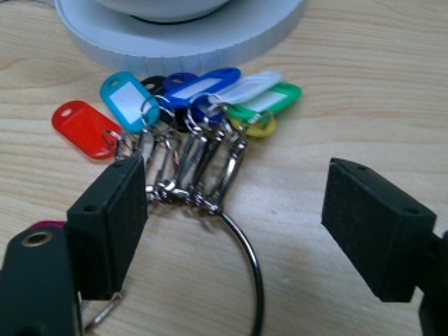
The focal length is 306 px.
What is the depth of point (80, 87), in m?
0.17
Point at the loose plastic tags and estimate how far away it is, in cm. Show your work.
Position in the image: (125, 101)
Edge pixels: (112, 114), (146, 89)
Size in the image = √((146 − 112)² + (114 − 89)²) = 42 px
Physical size ≈ 2.2 cm
Depth = focal length × physical size / size in the image = 306 × 2.2 / 42 = 16.0 cm
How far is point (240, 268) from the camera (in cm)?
12.1
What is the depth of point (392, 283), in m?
0.07
